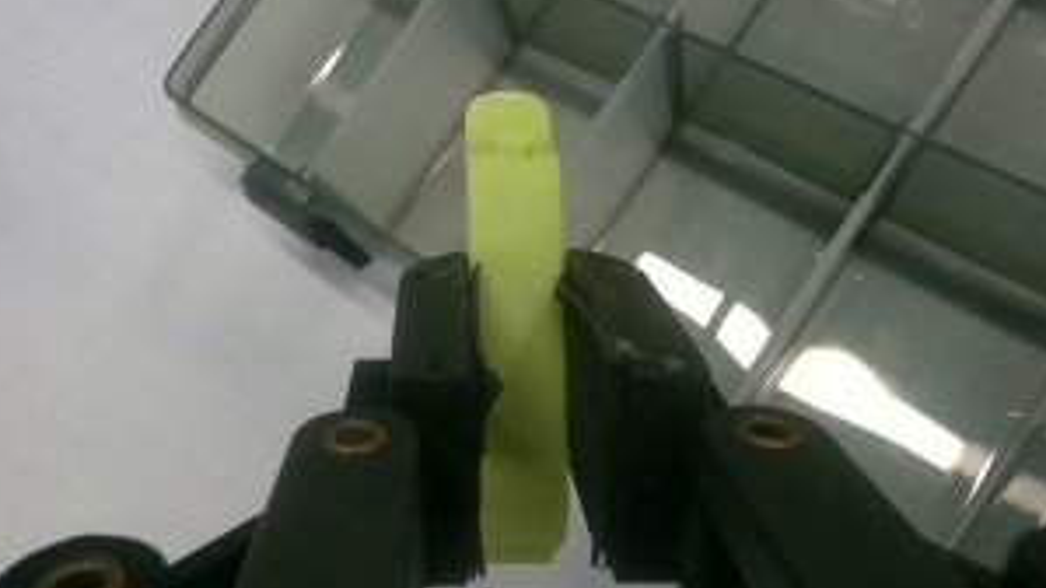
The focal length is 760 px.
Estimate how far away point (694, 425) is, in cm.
7.5
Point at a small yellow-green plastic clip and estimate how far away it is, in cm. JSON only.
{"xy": [516, 211], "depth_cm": 9.4}
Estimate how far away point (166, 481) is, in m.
0.209
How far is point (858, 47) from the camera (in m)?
0.173
